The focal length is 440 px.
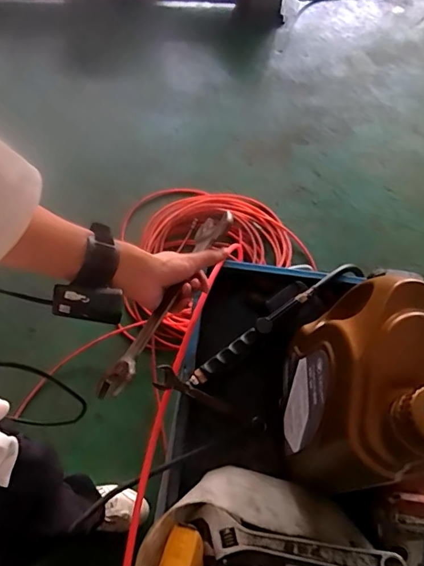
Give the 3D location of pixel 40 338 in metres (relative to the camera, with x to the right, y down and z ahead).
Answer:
(-0.523, 0.170, 1.314)

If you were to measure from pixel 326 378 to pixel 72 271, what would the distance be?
28.9 cm

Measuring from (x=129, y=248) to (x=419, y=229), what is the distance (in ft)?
4.80

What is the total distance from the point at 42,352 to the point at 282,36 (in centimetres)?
188.0

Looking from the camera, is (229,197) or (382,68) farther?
(382,68)

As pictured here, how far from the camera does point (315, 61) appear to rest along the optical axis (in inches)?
83.28

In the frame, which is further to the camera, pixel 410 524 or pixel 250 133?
pixel 250 133

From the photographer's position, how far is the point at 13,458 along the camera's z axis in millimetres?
453

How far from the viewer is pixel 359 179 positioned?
66.03 inches

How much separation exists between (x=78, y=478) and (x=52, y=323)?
1.519 feet

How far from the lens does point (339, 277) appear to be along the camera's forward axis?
705 mm

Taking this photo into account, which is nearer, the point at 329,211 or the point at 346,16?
the point at 329,211

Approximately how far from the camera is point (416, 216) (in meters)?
1.67

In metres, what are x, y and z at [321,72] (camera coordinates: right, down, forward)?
(0.504, -0.976, 2.072)

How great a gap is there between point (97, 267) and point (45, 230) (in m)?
0.06

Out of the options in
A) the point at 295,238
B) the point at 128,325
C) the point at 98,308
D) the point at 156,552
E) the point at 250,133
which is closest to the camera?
the point at 98,308

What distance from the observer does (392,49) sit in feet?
6.82

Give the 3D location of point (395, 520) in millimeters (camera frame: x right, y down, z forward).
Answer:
(206, 268, 522)

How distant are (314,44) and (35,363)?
192.7 centimetres

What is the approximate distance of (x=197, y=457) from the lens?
0.64 metres

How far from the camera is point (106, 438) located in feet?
4.12

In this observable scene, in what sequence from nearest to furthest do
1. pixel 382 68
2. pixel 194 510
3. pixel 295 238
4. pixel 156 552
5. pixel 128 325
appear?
pixel 156 552, pixel 194 510, pixel 128 325, pixel 295 238, pixel 382 68

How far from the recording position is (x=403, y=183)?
1.73 meters
